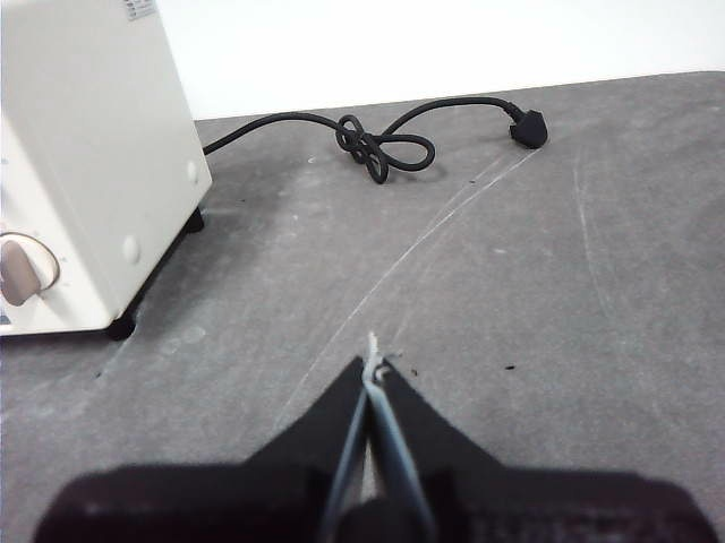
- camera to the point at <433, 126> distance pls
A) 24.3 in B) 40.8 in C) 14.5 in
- A)
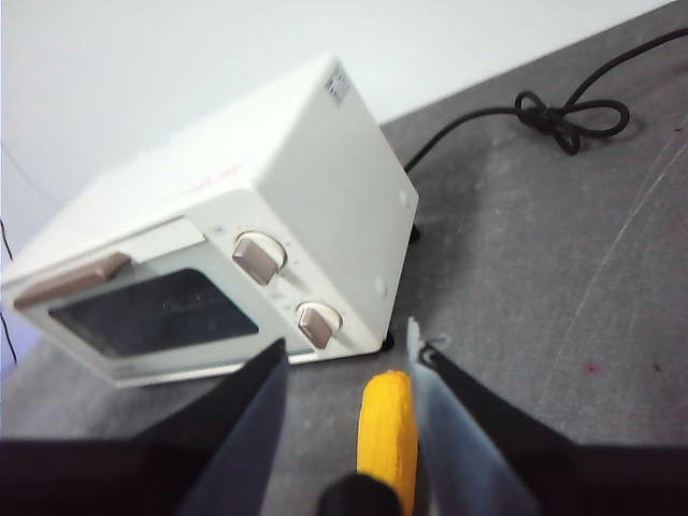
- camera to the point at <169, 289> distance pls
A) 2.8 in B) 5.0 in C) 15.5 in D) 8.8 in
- C)
